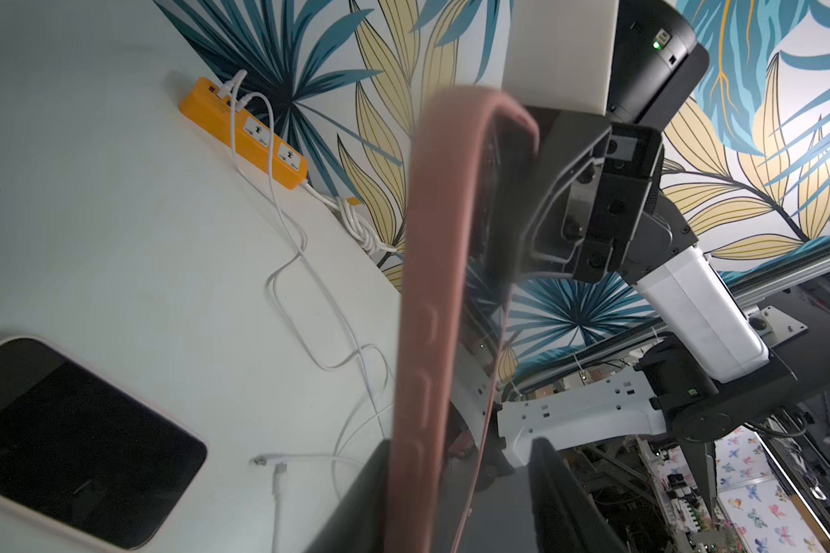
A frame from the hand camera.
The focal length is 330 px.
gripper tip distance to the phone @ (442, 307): 6 cm
